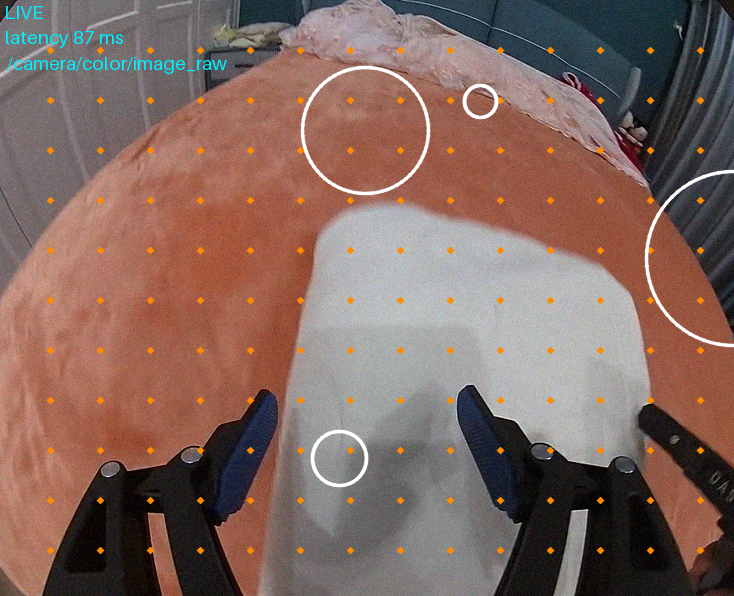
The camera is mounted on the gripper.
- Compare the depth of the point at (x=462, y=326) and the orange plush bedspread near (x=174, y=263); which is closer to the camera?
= point at (x=462, y=326)
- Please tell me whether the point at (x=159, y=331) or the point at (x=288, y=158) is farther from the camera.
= point at (x=288, y=158)
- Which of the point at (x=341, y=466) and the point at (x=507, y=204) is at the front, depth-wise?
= point at (x=341, y=466)
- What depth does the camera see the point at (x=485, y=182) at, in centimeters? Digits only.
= 45.0
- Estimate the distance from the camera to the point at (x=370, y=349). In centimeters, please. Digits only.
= 14.4
